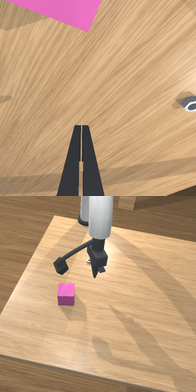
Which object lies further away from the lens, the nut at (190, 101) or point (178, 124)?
Point (178, 124).
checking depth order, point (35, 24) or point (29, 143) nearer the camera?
Point (35, 24).
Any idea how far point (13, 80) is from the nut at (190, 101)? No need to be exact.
Approx. 221mm.
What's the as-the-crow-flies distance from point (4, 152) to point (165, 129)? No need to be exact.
Approx. 280mm.
